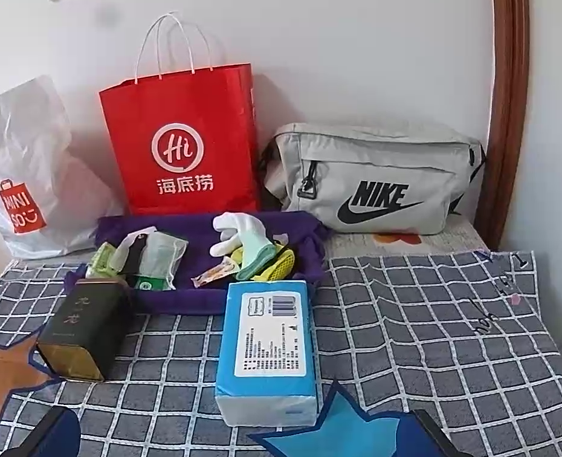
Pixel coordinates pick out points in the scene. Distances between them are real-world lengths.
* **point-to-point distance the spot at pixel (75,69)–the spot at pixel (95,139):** 154 millimetres
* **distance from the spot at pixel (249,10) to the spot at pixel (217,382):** 594 millimetres
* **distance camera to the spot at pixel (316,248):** 546 millimetres
